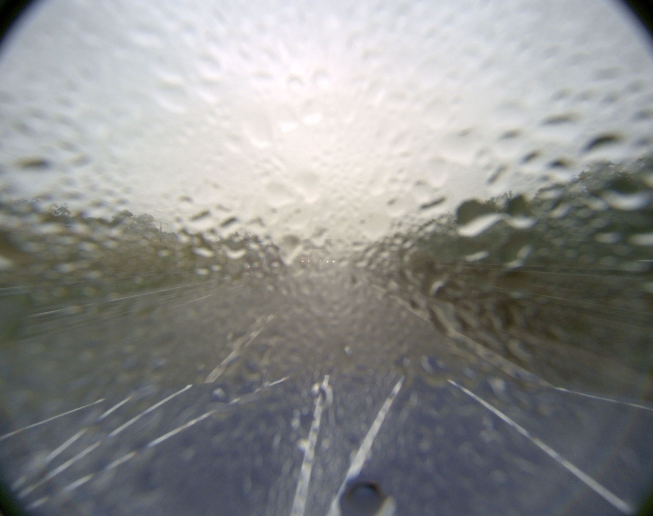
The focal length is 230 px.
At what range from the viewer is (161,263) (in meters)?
22.1

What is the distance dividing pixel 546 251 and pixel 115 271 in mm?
47117

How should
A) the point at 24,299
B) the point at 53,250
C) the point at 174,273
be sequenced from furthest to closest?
the point at 174,273
the point at 53,250
the point at 24,299

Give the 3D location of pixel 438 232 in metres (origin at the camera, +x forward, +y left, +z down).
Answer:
(67.35, -32.62, -8.23)

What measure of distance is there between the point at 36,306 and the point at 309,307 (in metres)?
11.8

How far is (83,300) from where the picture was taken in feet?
36.6

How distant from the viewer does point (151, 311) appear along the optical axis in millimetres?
7789

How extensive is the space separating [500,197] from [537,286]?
52.3 meters

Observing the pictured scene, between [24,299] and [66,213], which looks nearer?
[24,299]

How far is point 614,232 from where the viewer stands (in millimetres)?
23860

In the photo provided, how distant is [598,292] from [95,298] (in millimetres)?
18264

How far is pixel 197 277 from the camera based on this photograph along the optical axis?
71.2ft

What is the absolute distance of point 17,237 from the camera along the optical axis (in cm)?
1498

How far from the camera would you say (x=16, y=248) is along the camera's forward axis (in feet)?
45.7

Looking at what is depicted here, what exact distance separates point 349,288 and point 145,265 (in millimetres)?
19518

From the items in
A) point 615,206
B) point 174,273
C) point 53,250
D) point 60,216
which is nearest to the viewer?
point 53,250

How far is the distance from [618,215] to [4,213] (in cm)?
11556

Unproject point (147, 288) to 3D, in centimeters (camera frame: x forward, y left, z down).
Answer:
(1497, 1176, 179)

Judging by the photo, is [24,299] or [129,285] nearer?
[24,299]

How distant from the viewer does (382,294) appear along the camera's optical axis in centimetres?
996

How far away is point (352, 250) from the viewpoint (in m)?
3.97

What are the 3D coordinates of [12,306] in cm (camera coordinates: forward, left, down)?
(884, 1213, 176)

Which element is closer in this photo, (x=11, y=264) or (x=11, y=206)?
(x=11, y=264)
